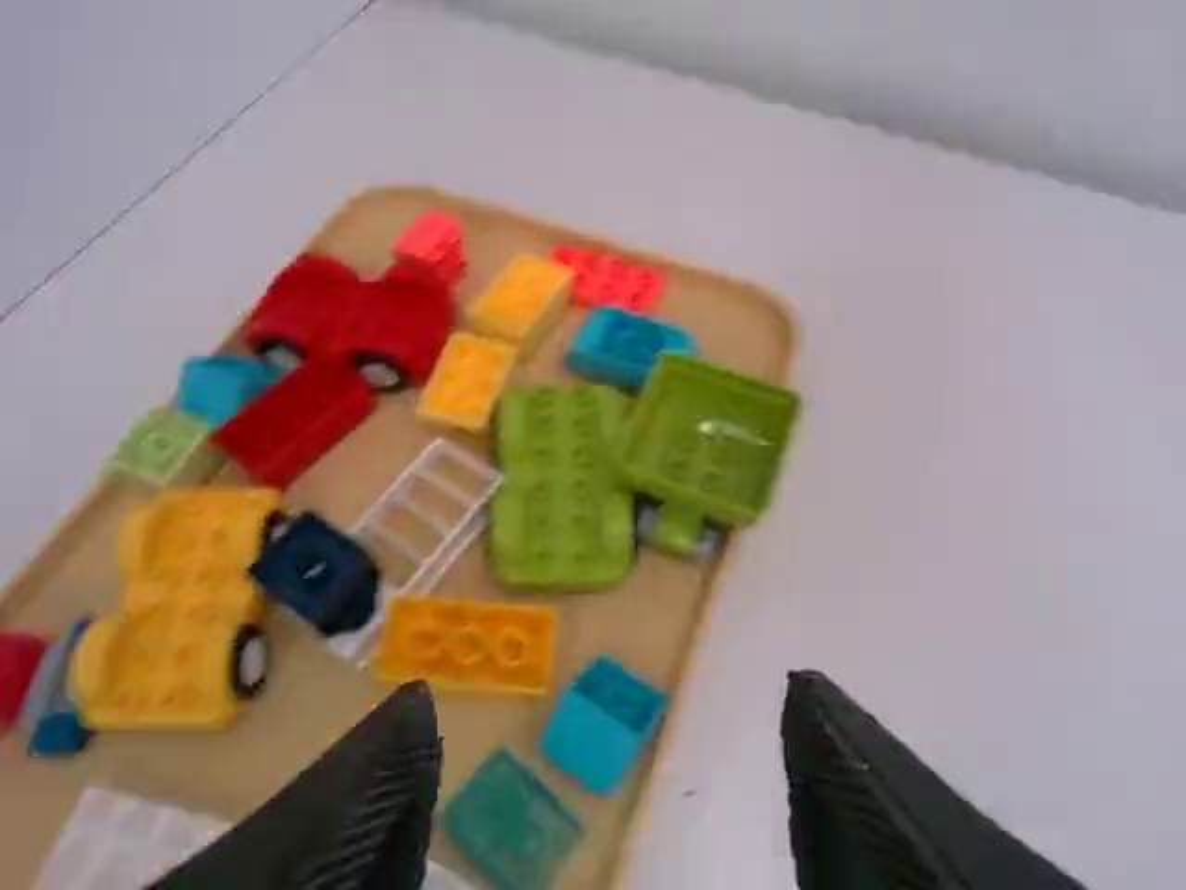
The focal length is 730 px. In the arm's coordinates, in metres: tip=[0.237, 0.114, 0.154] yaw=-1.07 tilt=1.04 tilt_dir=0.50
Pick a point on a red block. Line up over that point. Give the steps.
Red block: at (278, 436)
Where the gripper would land: (608, 850)
Offset right in the image: about -0.145 m
Offset up in the image: about 0.157 m
Image right, in the arm's axes = (cos(yaw), sin(yaw)) = (cos(-1.07), sin(-1.07)) = (0.480, -0.877)
Image up, in the arm's axes = (-sin(yaw), cos(yaw)) = (0.877, 0.480)
Move = offset right * image right + offset up * image up = -0.145 * (0.480, -0.877) + 0.157 * (0.877, 0.480) = (0.068, 0.203) m
Goal = tip + move = (0.237, 0.114) + (0.068, 0.203) = (0.305, 0.317) m
Distance to move = sqrt(0.068^2 + 0.203^2) = 0.214 m
Lined up already (within 0.02 m)? 0.214 >= 0.02, so no
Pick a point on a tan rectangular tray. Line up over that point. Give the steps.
Tan rectangular tray: at (225, 774)
Where the gripper would land: (608, 850)
Offset right in the image: about -0.142 m
Offset up in the image: about 0.024 m
Image right, in the arm's axes = (cos(yaw), sin(yaw)) = (cos(-1.07), sin(-1.07)) = (0.480, -0.877)
Image up, in the arm's axes = (-sin(yaw), cos(yaw)) = (0.877, 0.480)
Move = offset right * image right + offset up * image up = -0.142 * (0.480, -0.877) + 0.024 * (0.877, 0.480) = (-0.047, 0.136) m
Goal = tip + move = (0.237, 0.114) + (-0.047, 0.136) = (0.190, 0.250) m
Distance to move = sqrt((-0.047)^2 + 0.136^2) = 0.144 m
Lined up already (within 0.02 m)? 0.144 >= 0.02, so no
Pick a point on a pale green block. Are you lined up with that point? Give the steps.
Pale green block: at (162, 449)
Where the gripper would land: (608, 850)
Offset right in the image: about -0.198 m
Offset up in the image: about 0.153 m
Image right, in the arm's axes = (cos(yaw), sin(yaw)) = (cos(-1.07), sin(-1.07)) = (0.480, -0.877)
Image up, in the arm's axes = (-sin(yaw), cos(yaw)) = (0.877, 0.480)
Move = offset right * image right + offset up * image up = -0.198 * (0.480, -0.877) + 0.153 * (0.877, 0.480) = (0.039, 0.247) m
Goal = tip + move = (0.237, 0.114) + (0.039, 0.247) = (0.276, 0.361) m
Distance to move = sqrt(0.039^2 + 0.247^2) = 0.250 m
Lined up (within 0.02 m)? 0.250 >= 0.02, so no
